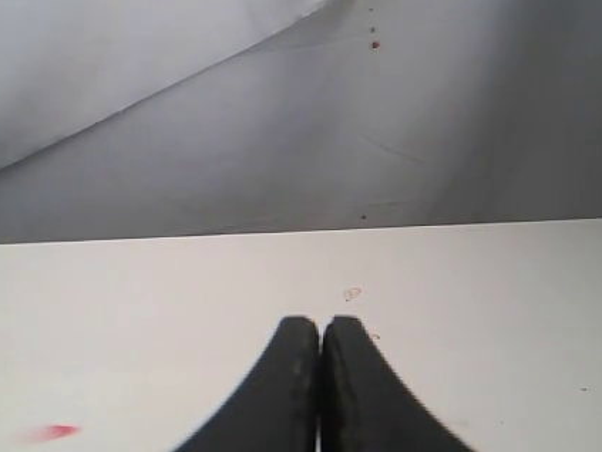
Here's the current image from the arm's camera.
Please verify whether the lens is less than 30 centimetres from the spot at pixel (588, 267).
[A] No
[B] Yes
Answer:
[A]
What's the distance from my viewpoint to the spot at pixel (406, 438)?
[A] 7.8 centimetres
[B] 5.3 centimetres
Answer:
[A]
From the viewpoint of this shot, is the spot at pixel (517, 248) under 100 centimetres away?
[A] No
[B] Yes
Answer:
[B]
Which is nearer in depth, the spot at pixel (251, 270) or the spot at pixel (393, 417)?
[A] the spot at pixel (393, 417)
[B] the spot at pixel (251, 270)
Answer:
[A]
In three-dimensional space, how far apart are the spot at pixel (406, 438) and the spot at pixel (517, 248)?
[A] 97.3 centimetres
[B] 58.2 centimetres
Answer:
[B]
